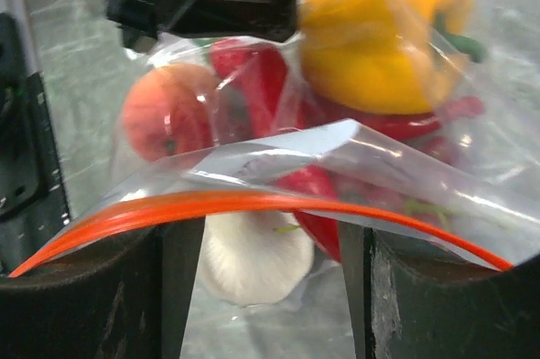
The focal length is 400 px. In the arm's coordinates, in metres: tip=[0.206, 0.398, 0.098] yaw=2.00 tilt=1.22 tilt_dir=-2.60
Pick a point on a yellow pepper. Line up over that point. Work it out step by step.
Yellow pepper: pixel (376, 68)
Going straight down, the gripper lands at: (322, 230)
Gap right in the image ≈ 0.041 m
Gap up in the image ≈ 0.063 m
Image right, in the arm's axes = (cos(yaw), sin(yaw)) = (cos(2.00), sin(2.00)) = (-0.416, 0.909)
Image up, in the arm's axes = (-sin(yaw), cos(yaw)) = (-0.909, -0.416)
Move = gap right × image right + gap up × image up = 0.041 × (-0.416, 0.909) + 0.063 × (-0.909, -0.416) = (-0.074, 0.011) m
Goal = tip + move = (0.206, 0.398) + (-0.074, 0.011) = (0.132, 0.409) m
Distance to move = √((-0.074)² + 0.011²) = 0.075 m
Lined up already (within 0.02 m)? 0.075 ≥ 0.02, so no
